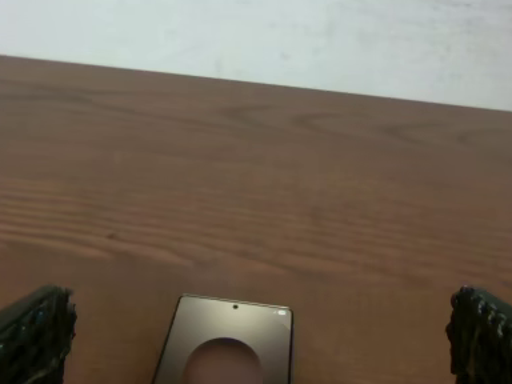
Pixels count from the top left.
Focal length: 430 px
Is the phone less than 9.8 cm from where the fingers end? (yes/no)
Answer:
no
